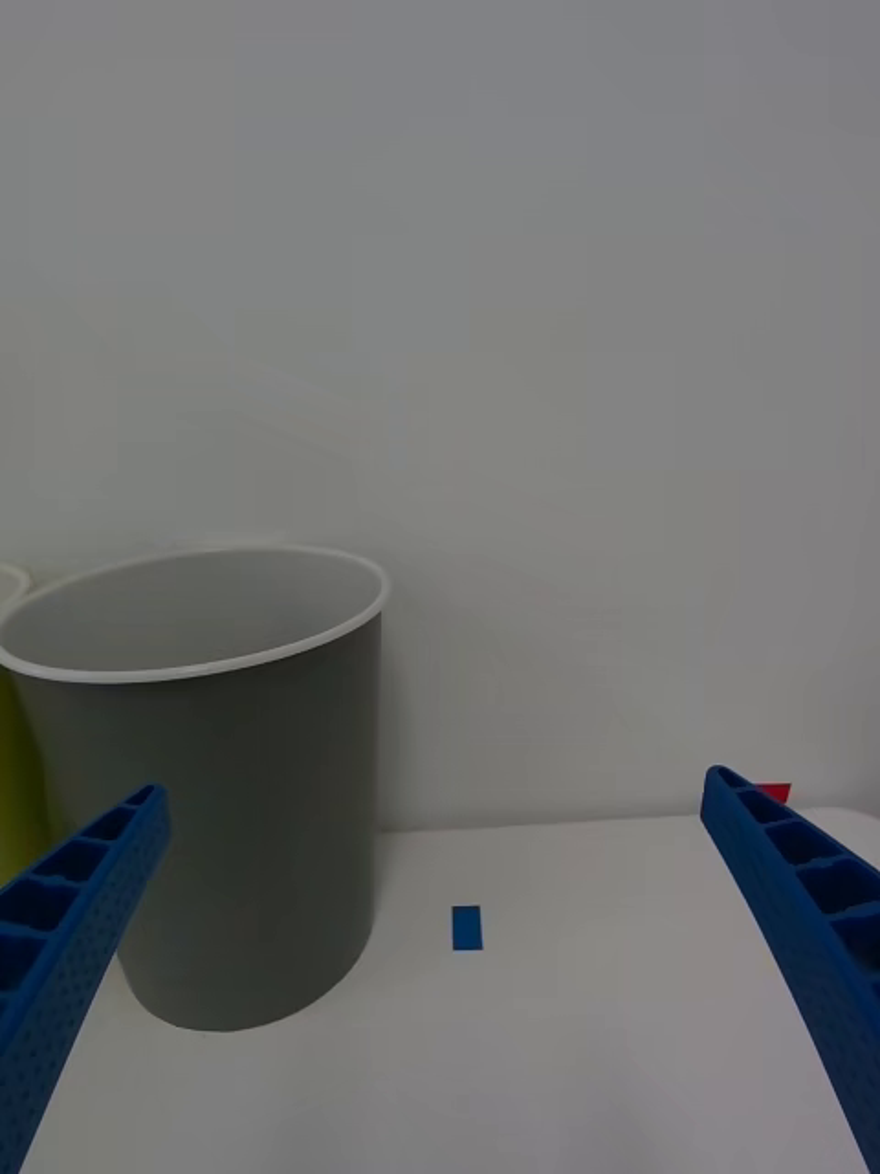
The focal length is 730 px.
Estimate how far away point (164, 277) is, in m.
0.430
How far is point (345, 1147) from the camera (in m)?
0.333
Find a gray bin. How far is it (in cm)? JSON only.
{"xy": [222, 789], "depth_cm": 33.0}
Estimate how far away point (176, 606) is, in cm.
47.5
